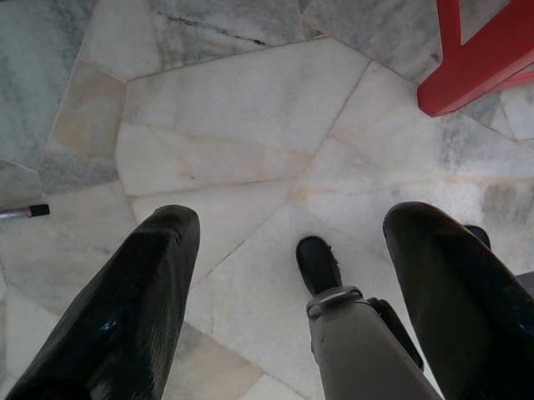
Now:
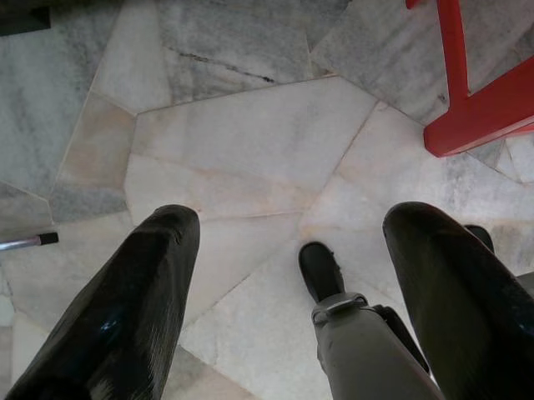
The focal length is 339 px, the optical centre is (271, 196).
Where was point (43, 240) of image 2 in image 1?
[34, 212]
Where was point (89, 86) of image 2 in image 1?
[77, 53]
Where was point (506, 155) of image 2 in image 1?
[501, 113]
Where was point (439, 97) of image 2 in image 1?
[432, 55]
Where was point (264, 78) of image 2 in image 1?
[255, 41]
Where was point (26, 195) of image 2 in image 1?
[15, 167]
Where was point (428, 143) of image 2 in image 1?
[422, 103]
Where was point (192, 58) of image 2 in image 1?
[181, 22]
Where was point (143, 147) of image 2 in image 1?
[133, 115]
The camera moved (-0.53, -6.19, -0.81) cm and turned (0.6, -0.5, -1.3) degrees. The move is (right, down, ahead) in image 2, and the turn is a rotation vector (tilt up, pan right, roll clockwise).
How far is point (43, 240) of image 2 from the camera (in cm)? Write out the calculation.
In image 1: (34, 212)
Lens distortion: small
Corrected for the turn = (34, 212) rotated by (-0.6, 0.5, 1.3) degrees = (38, 210)
Shift in y = 210 - 240 = -30 px
Pixels from centre = 210 - 196 = 14 px
Depth = (focal length * move down - pixels from centre * move ahead) / shift = (339 * (-6.19) - 14 * (-0.81)) / (-30) = (-2098.41 - (-11.34)) / (-30) = -2087.07 / (-30) = 69.6 cm
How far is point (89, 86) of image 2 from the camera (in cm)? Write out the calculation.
In image 1: (77, 53)
Lens distortion: small
Corrected for the turn = (77, 53) rotated by (-0.6, 0.5, 1.3) degrees = (85, 54)
Shift in y = 54 - 86 = -32 px
Pixels from centre = 54 - 196 = -142 px
Depth = (focal length * move down - pixels from centre * move ahead) / shift = (339 * (-6.19) - (-142) * (-0.81)) / (-32) = (-2098.41 - 115.02) / (-32) = -2213.43 / (-32) = 69.2 cm
